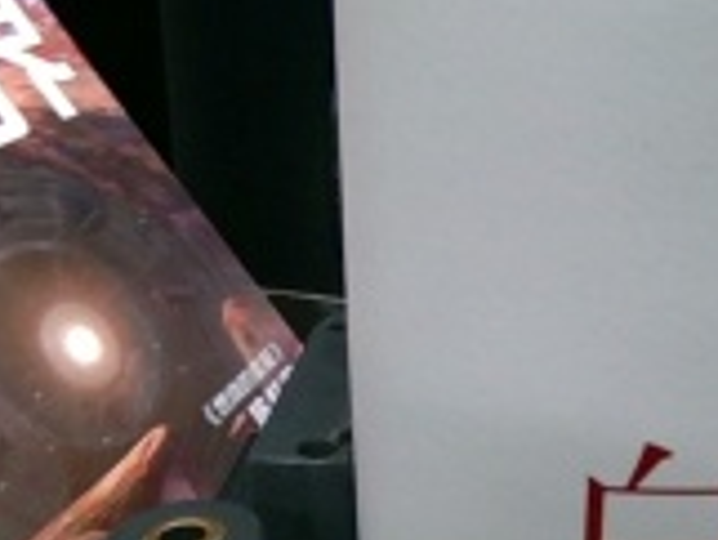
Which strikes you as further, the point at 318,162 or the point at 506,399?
the point at 318,162

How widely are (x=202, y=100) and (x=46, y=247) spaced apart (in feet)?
4.10

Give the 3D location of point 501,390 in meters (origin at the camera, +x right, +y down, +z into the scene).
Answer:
(0.009, 0.008, 0.063)

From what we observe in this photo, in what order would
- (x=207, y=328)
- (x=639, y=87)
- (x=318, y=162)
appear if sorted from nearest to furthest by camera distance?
(x=639, y=87) → (x=207, y=328) → (x=318, y=162)

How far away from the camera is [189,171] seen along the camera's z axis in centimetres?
147.7

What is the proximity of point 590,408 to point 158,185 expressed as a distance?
237 millimetres

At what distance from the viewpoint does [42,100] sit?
0.881 ft

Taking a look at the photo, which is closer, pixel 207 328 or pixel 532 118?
pixel 532 118

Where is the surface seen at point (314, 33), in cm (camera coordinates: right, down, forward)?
(-5.7, -33.5, 143.7)

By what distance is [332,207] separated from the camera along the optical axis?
1542 millimetres

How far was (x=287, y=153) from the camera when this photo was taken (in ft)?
4.99

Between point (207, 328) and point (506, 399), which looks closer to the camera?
point (506, 399)

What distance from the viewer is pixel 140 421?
24.2cm

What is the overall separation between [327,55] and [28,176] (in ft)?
4.02

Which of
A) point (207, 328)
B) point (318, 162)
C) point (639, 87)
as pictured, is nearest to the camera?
point (639, 87)

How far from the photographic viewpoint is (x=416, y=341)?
0.213 feet

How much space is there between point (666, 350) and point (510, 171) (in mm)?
15

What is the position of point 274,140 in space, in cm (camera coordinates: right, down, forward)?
(-12.1, -19.2, 151.6)

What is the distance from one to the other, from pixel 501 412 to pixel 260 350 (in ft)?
0.74

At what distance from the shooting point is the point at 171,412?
0.25m

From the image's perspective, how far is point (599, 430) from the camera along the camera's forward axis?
0.06m

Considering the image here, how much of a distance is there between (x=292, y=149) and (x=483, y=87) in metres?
1.47

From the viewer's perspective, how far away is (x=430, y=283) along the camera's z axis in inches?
2.48
